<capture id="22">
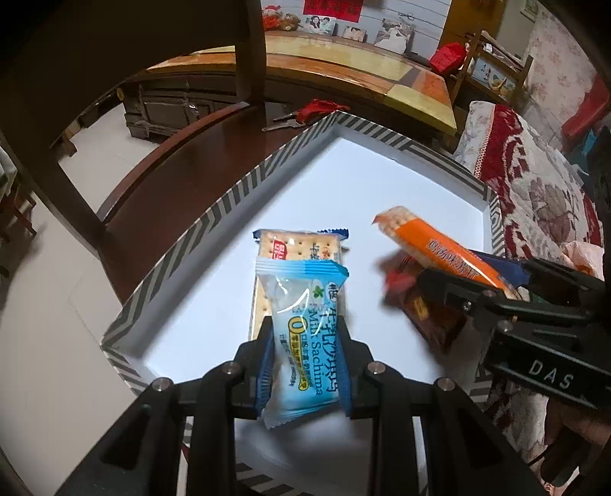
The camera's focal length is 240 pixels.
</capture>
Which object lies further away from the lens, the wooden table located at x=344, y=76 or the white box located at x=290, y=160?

The wooden table

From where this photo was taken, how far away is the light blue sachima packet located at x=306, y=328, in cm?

10 cm

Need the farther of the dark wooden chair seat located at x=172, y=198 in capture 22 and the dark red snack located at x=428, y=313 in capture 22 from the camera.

The dark wooden chair seat

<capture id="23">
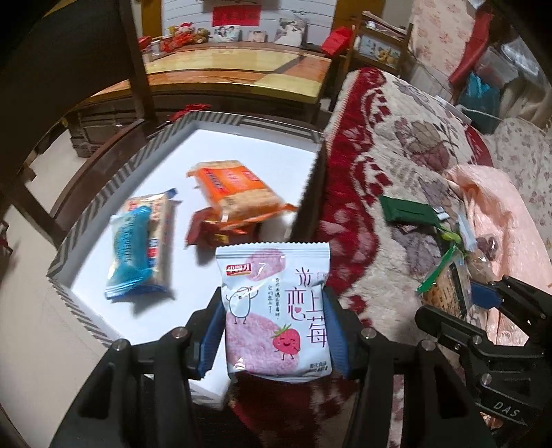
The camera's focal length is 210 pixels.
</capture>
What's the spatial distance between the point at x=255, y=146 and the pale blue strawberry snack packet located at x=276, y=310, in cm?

26 cm

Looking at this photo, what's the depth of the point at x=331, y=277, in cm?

22 cm

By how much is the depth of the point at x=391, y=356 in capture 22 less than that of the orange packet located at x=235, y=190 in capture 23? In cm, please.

4 cm

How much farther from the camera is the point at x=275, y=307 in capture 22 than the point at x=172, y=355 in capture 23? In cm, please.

4 cm

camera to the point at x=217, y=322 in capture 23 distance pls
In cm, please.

9 cm

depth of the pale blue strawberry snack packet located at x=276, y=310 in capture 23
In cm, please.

10 cm

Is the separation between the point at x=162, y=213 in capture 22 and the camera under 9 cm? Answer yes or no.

No

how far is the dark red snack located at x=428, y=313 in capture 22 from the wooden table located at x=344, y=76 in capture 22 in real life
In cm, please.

51 cm

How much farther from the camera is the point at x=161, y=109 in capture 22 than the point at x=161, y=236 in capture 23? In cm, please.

52 cm

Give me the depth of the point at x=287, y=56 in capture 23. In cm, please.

74 cm

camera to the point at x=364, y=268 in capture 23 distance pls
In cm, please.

22 cm

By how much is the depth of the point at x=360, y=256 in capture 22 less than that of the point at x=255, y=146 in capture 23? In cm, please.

11 cm

